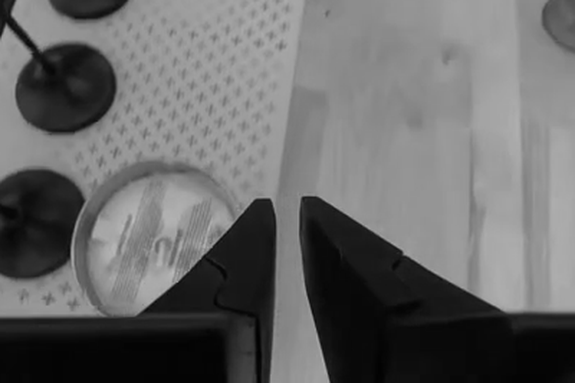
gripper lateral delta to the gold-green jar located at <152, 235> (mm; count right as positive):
-51
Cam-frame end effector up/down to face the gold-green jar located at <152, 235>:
down
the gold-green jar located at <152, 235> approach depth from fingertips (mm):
91
